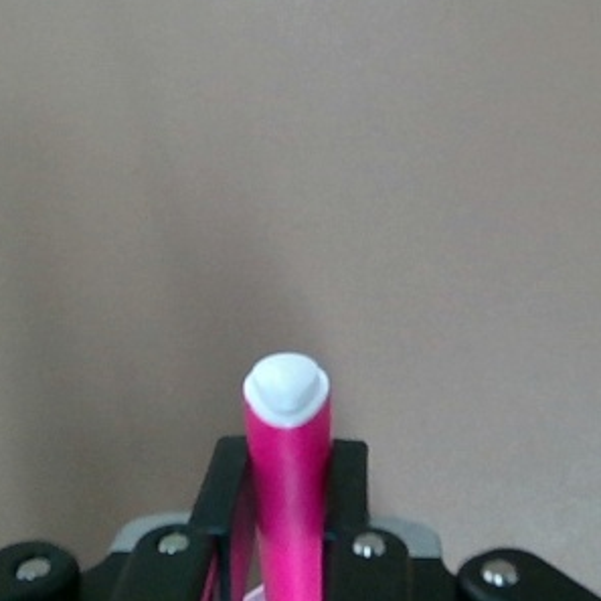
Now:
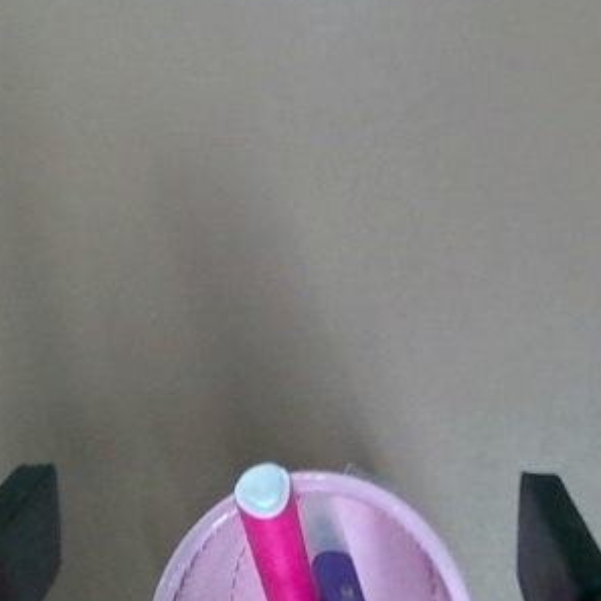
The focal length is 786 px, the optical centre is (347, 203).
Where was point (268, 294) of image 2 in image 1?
hidden
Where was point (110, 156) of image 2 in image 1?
[126, 232]
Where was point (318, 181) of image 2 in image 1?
[332, 253]
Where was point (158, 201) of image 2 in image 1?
[174, 276]
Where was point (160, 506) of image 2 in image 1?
hidden
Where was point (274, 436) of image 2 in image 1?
hidden
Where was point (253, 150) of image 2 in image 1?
[267, 224]
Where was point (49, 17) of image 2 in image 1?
[64, 93]
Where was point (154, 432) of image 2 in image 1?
[174, 511]
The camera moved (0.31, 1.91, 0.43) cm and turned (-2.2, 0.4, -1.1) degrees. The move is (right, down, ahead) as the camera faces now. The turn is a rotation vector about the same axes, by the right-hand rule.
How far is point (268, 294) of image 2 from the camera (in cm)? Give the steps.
Match in image 1: hidden, so can't triangulate
Estimated depth ≈ 34.0 cm
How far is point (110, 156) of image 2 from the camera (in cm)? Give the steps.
Match in image 1: (126, 232)
Lens distortion: small
Without the rotation = (126, 232) rotated by (2.2, -0.4, 1.1) degrees = (120, 198)
Parallax in y = 198 − 156 = 42 px
Pixels from centre = 198 − 203 = -5 px
Depth = (focal length × move down − pixels from centre × move ahead) / parallax = (786 × 1.91 − (-5) × 0.43) / 42 = (1501.26 − (-2.15)) / 42 = 1503.41 / 42 = 35.8 cm
